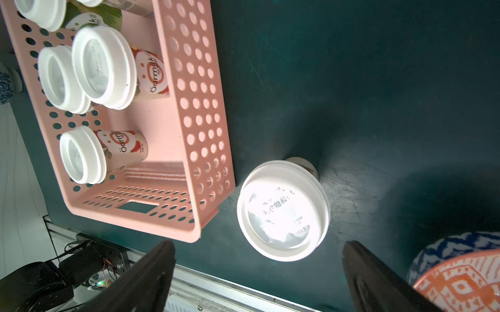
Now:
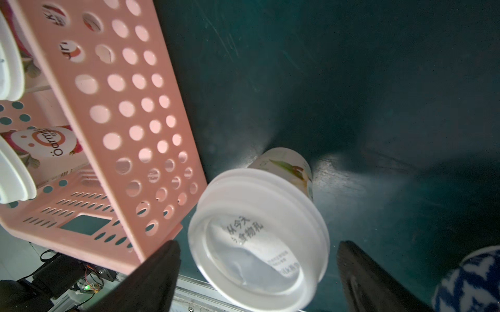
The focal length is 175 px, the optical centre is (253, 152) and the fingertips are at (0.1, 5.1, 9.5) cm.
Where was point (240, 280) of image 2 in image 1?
[268, 239]
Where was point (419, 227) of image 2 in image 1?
[400, 225]
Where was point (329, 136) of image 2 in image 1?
[332, 150]
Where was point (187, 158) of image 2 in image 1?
[225, 160]
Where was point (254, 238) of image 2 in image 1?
[280, 208]
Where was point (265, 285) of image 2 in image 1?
[283, 242]
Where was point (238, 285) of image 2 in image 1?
[265, 243]
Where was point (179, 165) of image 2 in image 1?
[220, 164]
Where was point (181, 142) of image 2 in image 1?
[223, 147]
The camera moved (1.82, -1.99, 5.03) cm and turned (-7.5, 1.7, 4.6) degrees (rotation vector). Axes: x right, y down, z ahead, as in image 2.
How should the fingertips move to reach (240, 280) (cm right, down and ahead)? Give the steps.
In image 1: (268, 239)
Lens distortion: small
With the camera's turn undone = (268, 239) rotated by (7.5, -1.7, -4.6) degrees = (268, 211)
Parallax in y = 211 - 280 = -69 px
Pixels from centre = 211 - 152 = 59 px
Depth = (focal length * move down - pixels from centre * move ahead) / parallax = (175 * (-1.99) - 59 * 5.03) / (-69) = (-348.25 - 296.77) / (-69) = -645.02 / (-69) = 9.3 cm
Right of the camera: about -0.7 cm
Down from the camera: about 6.4 cm
Offset = (right, down, depth) - fingertips = (-0.7, 6.4, 9.3) - (0.1, 5.1, 9.5) = (-0.8, 1.3, -0.2) cm
Between the fingers? maybe
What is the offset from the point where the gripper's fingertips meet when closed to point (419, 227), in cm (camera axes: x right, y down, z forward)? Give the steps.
In image 1: (400, 225)
Lens distortion: small
With the camera's turn undone = (400, 225) rotated by (7.5, -1.7, -4.6) degrees = (390, 187)
Parallax in y = 187 - 227 = -40 px
Pixels from centre = 187 - 152 = 35 px
Depth = (focal length * move down - pixels from centre * move ahead) / parallax = (175 * (-1.99) - 35 * 5.03) / (-40) = (-348.25 - 176.05) / (-40) = -524.3 / (-40) = 13.1 cm
Right of the camera: about 12.4 cm
Down from the camera: about 5.2 cm
Offset = (right, down, depth) - fingertips = (12.4, 5.2, 13.1) - (0.1, 5.1, 9.5) = (12.3, 0.1, 3.6) cm
Between the fingers? no
